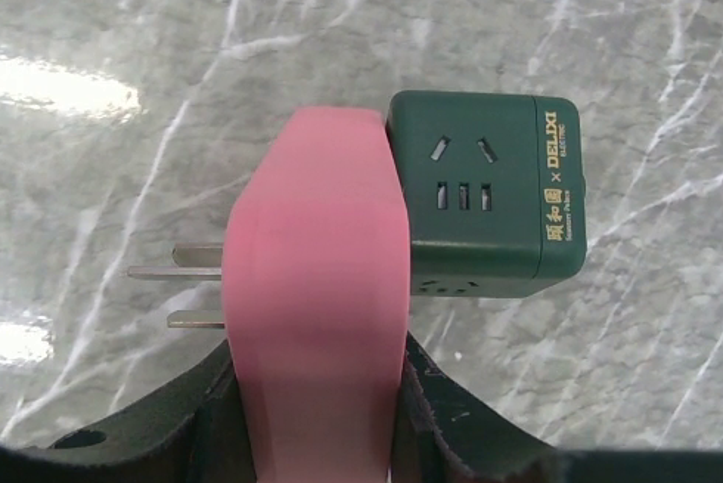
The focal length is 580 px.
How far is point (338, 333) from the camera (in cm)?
10.3
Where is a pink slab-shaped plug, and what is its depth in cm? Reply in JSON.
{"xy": [316, 247], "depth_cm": 9.9}
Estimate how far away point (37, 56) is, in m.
0.18
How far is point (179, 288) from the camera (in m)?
0.21
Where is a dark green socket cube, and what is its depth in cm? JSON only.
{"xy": [490, 170], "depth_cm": 16.6}
